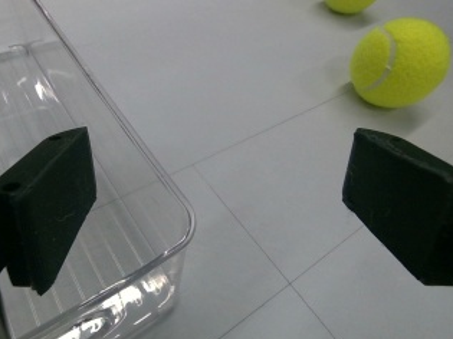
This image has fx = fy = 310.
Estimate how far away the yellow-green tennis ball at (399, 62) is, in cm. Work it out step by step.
Physical size ≈ 6.2 cm
Edge pixels: (369, 32), (429, 92)
Size in the image = √((429 − 369)² + (92 − 32)²) = 85 px
Depth = focal length × physical size ÷ size in the image = 310 × 6.2 ÷ 85 = 22.6 cm
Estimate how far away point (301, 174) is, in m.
0.21
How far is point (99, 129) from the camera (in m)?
0.21
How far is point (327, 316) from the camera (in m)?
0.15
